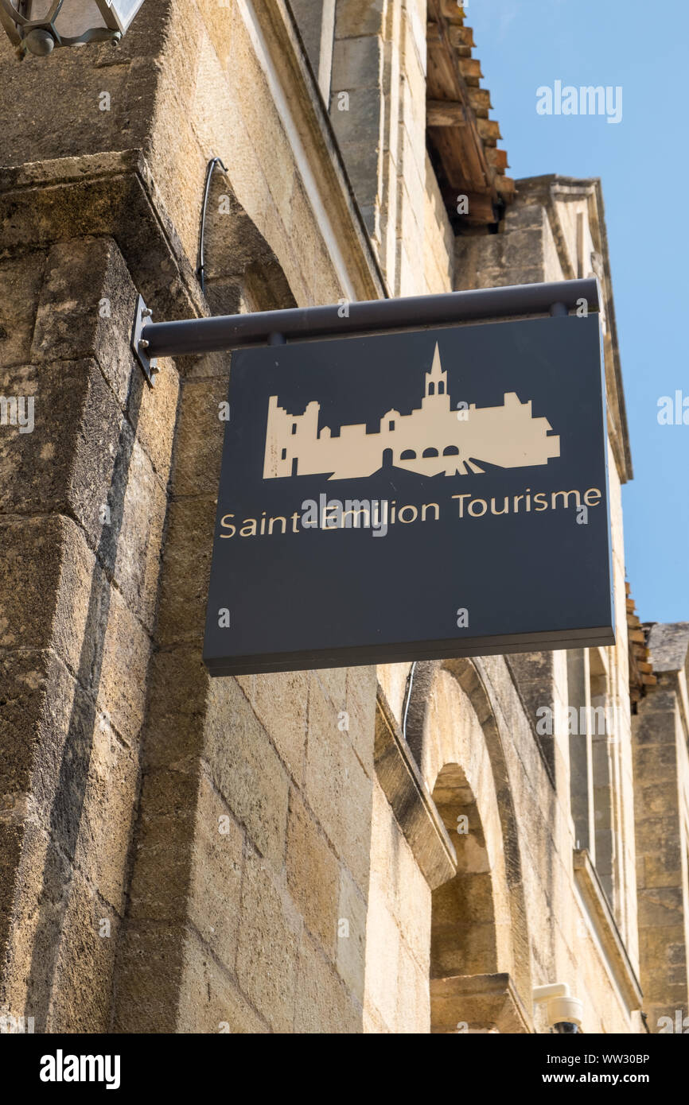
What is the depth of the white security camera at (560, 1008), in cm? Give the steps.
Endpoints: (545, 984), (575, 1033)
Physical span ~ 24.3 cm
Span in the image = sqrt((575 - 545)**2 + (1033 - 984)**2) = 57 px
Focal length ~ 1540 px
Depth = focal length * physical span / span in the image = 1540 * 24.3 / 57 = 656.5 cm
